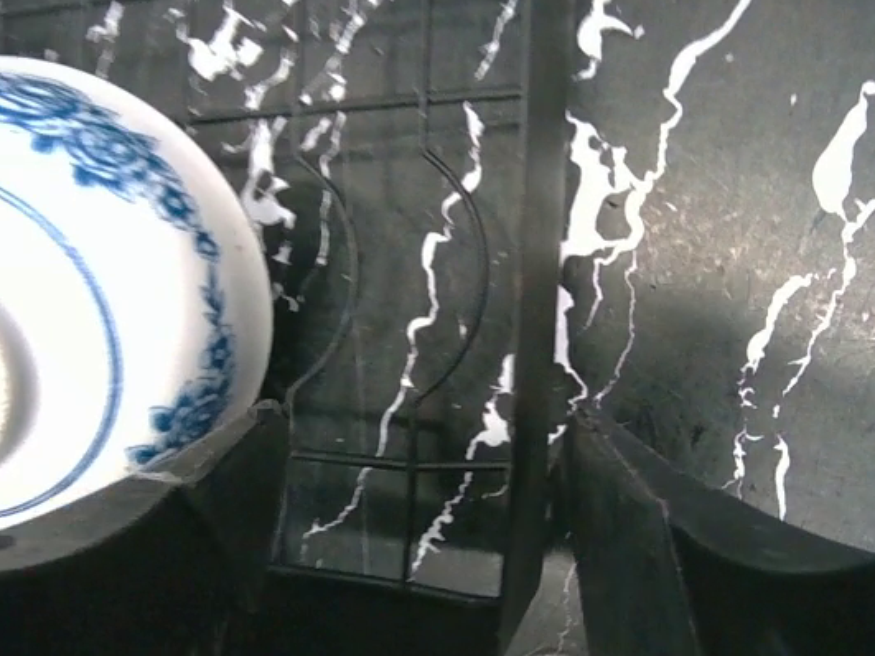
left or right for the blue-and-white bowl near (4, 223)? Left.
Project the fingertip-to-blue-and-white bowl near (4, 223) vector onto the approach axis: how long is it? 1.9 cm.
